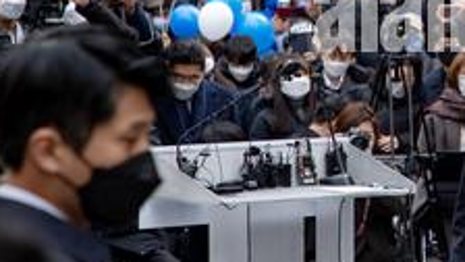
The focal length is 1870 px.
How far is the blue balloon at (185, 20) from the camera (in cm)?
1243.8
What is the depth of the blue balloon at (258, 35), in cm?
1289.1
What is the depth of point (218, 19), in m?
12.375
